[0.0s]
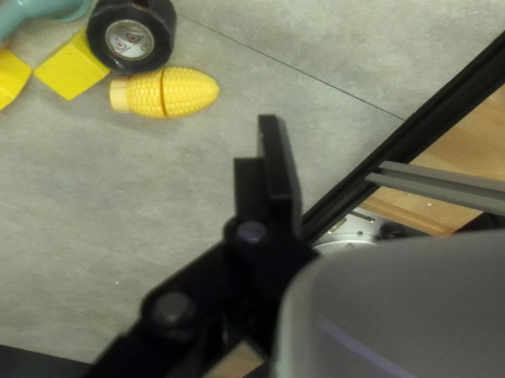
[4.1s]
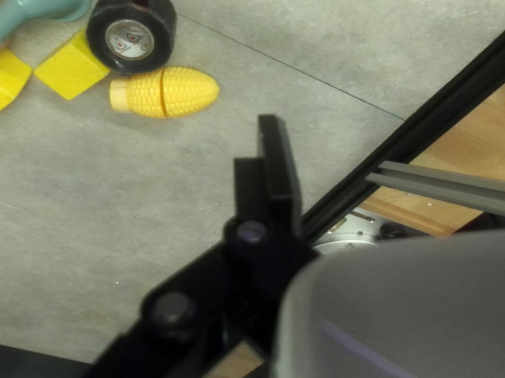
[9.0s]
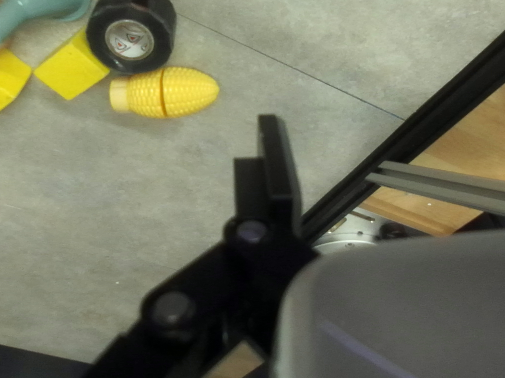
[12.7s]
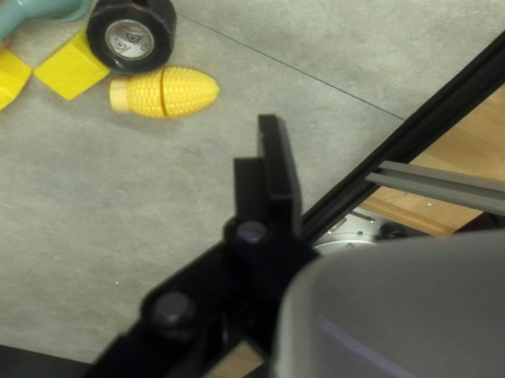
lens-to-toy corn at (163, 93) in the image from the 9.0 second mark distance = 14 inches
